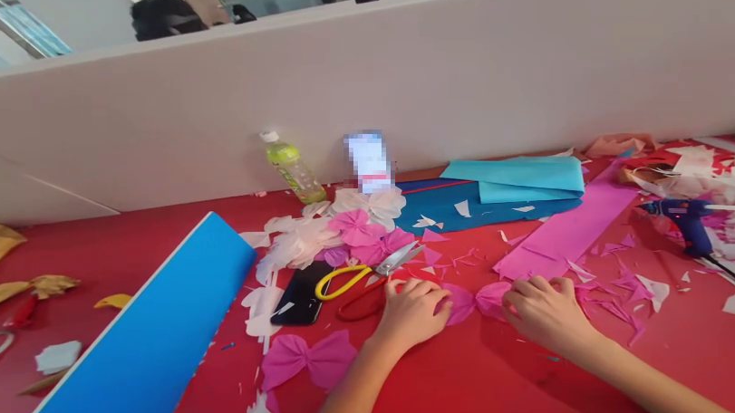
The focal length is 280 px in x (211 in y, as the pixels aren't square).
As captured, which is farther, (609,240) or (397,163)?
(397,163)

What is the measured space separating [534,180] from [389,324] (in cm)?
45.7

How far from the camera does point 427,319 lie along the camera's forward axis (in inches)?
12.59

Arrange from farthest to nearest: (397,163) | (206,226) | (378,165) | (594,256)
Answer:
(397,163) > (378,165) > (206,226) > (594,256)

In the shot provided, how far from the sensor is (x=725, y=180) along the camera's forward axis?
39.3 centimetres

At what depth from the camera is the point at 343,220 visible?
1.869 ft

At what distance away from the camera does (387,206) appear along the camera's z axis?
59.3 centimetres

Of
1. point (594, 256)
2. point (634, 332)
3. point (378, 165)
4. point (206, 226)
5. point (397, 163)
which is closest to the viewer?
point (634, 332)

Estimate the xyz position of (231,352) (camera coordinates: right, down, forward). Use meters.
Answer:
(-0.195, 0.283, 0.422)

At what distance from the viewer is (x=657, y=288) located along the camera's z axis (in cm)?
31.0

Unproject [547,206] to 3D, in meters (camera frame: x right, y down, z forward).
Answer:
(0.343, -0.005, 0.496)

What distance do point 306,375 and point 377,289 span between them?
173 mm

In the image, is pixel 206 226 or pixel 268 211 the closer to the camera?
pixel 206 226

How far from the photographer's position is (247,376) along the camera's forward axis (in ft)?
1.246

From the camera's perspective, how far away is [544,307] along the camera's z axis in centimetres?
26.1

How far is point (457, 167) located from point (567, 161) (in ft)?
0.741

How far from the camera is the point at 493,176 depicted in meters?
0.577

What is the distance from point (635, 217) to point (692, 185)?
0.416 ft

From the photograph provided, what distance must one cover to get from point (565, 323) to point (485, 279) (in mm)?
152

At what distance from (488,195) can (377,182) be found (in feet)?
0.762

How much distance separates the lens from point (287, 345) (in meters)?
0.398

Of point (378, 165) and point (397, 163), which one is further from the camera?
point (397, 163)

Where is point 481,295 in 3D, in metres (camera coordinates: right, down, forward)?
(0.161, 0.166, 0.363)
